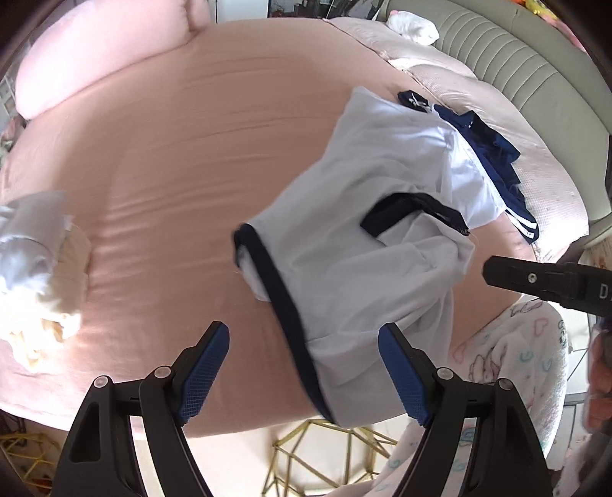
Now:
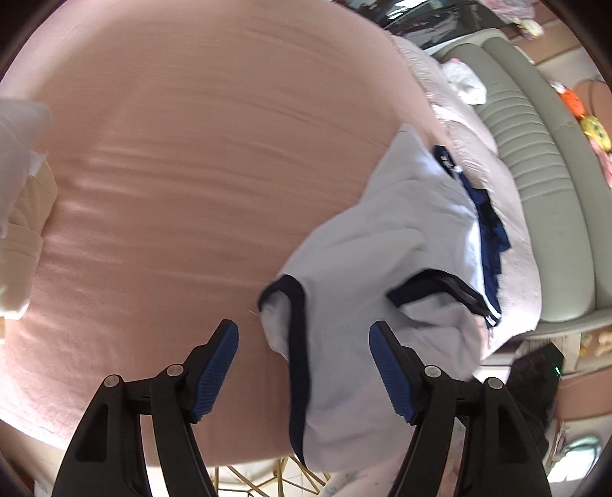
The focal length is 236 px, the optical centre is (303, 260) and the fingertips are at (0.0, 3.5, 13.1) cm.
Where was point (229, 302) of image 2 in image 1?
[222, 274]
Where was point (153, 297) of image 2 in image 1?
[168, 286]
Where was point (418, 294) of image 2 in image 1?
[393, 219]
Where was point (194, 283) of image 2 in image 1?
[195, 268]
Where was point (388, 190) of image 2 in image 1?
[344, 144]
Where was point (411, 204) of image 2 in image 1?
[372, 147]
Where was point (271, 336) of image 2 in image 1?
[251, 282]
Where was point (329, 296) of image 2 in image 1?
[296, 238]
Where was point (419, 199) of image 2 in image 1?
[381, 141]
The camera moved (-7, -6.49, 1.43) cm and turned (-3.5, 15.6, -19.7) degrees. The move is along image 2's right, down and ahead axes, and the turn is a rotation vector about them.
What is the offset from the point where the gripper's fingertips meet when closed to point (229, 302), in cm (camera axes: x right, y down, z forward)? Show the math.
In image 1: (222, 274)
Lens distortion: small
With the camera's turn undone = (222, 274) rotated by (3.5, -15.6, 19.7) degrees = (144, 216)
Disparity in y = 216 - 302 = -86 px
Pixels from centre = 216 - 260 = -44 px
Depth = (focal length · move down - pixels from centre · move ahead) / disparity = (236 · (-6.49) - (-44) · 1.43) / (-86) = (-1531.64 - (-62.92)) / (-86) = -1468.72 / (-86) = 17.1 cm
Right of the camera ≈ -5.6 cm
Down from the camera ≈ 3.1 cm
Offset = (right, down, depth) - fingertips = (-5.6, 3.1, 17.1) - (0.0, 3.5, 13.1) = (-5.6, -0.4, 4.0) cm
Between the fingers? no
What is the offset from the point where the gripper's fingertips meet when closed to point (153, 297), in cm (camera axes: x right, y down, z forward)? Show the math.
In image 1: (168, 286)
Lens distortion: too large to triangulate
Depth by eye ≈ 14.0 cm
Right of the camera ≈ -10.5 cm
Down from the camera ≈ 2.6 cm
Offset = (right, down, depth) - fingertips = (-10.5, 2.6, 14.0) - (0.0, 3.5, 13.1) = (-10.5, -0.9, 0.9) cm
Between the fingers? no
